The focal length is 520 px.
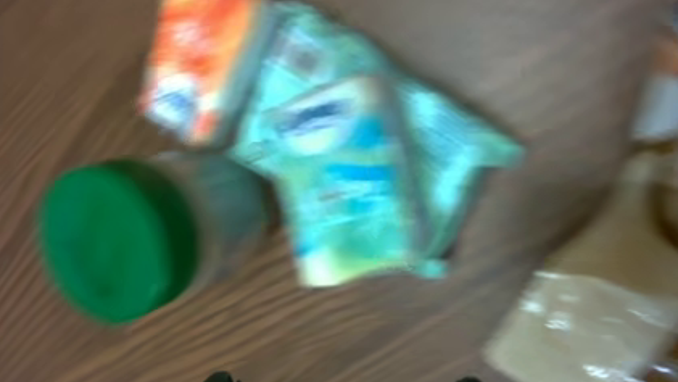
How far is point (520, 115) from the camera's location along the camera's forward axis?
0.218 m

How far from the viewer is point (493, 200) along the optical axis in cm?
22.9

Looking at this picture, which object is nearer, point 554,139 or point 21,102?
point 554,139

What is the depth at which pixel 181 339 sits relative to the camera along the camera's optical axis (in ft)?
1.039

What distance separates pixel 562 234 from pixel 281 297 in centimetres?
14.7

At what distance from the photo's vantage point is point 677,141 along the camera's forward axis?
0.189m

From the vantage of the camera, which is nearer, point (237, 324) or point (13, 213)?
point (237, 324)

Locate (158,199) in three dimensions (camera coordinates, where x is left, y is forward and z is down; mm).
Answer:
(70, 205, 3)

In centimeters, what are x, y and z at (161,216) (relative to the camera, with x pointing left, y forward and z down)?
(6.7, 20.2, 1.0)

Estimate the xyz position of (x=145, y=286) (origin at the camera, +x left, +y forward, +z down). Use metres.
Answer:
(0.075, 0.205, 0.037)

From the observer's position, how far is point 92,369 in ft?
1.158

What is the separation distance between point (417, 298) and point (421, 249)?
0.225 ft

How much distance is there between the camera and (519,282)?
23.1 centimetres

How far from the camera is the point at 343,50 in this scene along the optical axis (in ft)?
0.730

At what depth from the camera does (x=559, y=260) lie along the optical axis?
0.635 feet

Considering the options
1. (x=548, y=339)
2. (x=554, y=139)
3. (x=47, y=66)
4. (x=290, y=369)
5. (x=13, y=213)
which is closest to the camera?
(x=548, y=339)

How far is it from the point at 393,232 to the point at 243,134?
10.3 cm

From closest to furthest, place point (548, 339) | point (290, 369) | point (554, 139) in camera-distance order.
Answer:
point (548, 339)
point (554, 139)
point (290, 369)

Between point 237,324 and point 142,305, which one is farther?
point 237,324

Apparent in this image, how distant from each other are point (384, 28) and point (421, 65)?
2.4cm

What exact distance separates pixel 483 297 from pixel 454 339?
0.087 feet

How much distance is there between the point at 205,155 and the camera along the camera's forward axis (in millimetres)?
249

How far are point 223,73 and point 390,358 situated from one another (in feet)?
0.526
